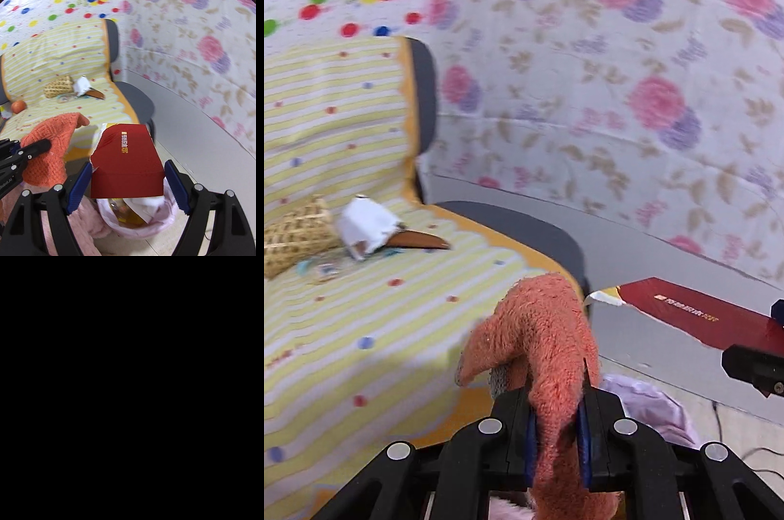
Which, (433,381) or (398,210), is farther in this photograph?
(398,210)

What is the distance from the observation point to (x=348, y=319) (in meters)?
0.260

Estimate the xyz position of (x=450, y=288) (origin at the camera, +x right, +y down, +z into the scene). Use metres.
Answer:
(-0.079, 0.029, 0.314)

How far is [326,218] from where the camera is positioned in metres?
0.351

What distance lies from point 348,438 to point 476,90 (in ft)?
2.419

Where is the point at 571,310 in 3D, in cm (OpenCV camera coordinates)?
(2.0, 2.1, 12.1)

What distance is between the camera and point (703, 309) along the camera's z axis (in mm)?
171

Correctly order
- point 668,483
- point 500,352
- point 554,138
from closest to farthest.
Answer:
point 668,483, point 500,352, point 554,138

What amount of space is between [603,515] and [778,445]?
92.2cm

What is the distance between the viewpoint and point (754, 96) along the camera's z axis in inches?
13.97

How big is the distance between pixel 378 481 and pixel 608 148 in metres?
0.617

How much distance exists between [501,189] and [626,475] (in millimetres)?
735

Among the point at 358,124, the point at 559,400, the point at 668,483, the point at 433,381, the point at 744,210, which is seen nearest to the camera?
the point at 668,483

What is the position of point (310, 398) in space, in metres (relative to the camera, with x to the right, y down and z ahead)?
(-0.178, 0.103, 0.177)

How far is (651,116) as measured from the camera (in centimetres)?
48.6

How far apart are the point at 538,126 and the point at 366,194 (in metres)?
0.385

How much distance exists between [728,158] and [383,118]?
614 mm

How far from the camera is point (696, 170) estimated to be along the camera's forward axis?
1.580 feet

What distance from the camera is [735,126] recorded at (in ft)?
1.320

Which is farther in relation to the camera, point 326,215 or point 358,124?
point 358,124

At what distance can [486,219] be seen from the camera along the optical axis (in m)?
0.455

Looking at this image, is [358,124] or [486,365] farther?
[358,124]

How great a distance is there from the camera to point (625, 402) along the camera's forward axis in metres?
0.435
